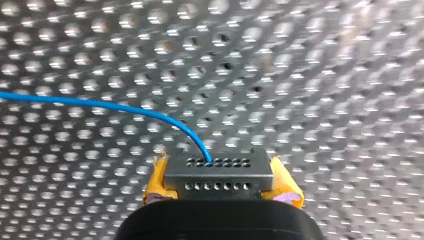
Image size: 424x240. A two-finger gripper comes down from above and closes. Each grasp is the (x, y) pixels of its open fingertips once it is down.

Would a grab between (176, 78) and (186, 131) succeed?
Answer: No

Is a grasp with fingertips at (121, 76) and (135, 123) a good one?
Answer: Yes

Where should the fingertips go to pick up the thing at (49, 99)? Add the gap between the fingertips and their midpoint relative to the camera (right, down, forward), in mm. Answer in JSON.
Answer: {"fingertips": [[97, 79], [119, 122]], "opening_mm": 36, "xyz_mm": [-78, -20, 223]}

